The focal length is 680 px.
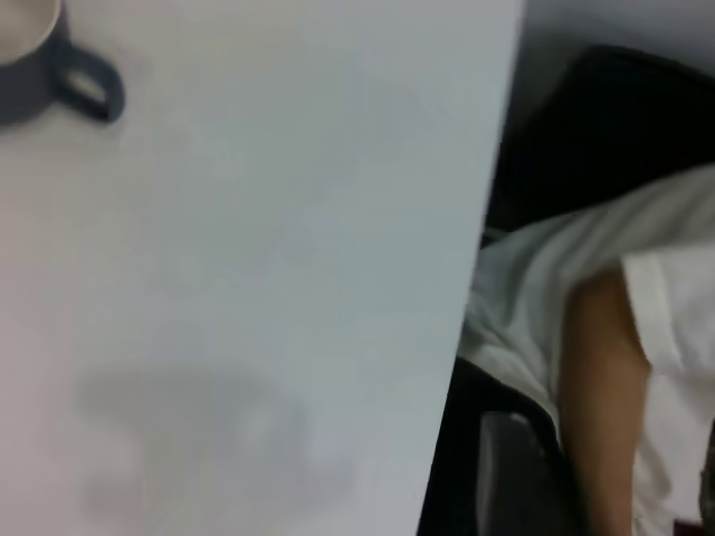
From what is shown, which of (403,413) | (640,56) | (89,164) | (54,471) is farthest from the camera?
(640,56)

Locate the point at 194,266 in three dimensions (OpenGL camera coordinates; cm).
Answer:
(-10.1, 0.5, -43.9)

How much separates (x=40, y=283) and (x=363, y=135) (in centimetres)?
24.6

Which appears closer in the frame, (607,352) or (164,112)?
(164,112)

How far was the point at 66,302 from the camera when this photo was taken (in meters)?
0.403

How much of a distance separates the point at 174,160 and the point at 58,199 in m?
0.076

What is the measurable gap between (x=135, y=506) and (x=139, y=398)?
0.062 meters

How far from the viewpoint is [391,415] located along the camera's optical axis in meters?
0.482

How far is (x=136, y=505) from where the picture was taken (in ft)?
1.317

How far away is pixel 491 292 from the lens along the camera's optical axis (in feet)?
2.640

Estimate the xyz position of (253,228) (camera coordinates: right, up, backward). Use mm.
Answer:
(-67, 31, -461)

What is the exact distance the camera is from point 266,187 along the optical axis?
47.0 centimetres

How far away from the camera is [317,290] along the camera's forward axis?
473 millimetres

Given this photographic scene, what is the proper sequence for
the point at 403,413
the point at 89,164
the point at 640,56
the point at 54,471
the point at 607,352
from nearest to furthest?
the point at 54,471 < the point at 89,164 < the point at 403,413 < the point at 607,352 < the point at 640,56

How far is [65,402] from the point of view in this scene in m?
0.394

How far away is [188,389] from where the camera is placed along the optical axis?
425 millimetres

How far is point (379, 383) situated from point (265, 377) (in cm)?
8.4

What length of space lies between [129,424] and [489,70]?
1.307 feet

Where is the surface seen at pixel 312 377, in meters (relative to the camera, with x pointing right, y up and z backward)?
(-0.026, -0.071, -0.461)

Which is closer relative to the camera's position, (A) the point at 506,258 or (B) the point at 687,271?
(B) the point at 687,271

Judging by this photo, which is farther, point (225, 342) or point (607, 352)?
point (607, 352)

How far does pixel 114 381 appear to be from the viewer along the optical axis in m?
0.407

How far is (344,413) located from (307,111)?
21.8cm
